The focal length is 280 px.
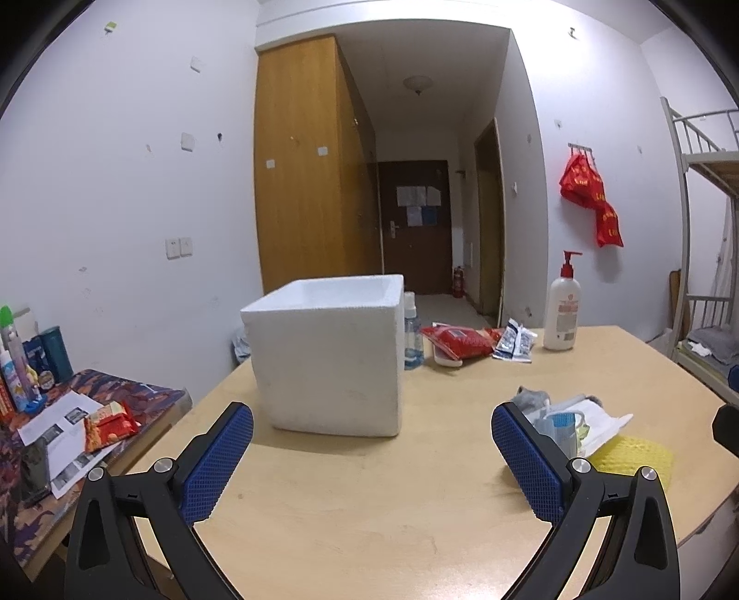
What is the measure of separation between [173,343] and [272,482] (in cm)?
107.6

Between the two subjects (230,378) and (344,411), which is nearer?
(344,411)

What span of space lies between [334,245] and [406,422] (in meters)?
1.518

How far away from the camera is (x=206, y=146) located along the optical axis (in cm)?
109.0

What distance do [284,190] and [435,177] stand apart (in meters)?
2.871

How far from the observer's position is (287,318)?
0.282 meters

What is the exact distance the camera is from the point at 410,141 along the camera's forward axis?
3591 mm

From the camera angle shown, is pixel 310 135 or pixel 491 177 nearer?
pixel 310 135

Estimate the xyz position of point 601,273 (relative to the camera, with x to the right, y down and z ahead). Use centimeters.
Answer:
(152.7, -31.6, 141.5)

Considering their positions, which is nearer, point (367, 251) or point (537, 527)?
point (537, 527)

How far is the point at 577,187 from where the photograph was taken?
1.190m

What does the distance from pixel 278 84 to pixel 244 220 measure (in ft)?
3.419

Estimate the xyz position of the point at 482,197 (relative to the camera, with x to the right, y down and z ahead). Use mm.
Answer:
(1211, -1349, 2726)

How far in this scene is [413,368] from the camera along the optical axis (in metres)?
0.481

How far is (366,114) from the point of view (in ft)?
9.010

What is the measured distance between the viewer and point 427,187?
3.793m

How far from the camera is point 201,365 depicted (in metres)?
1.193
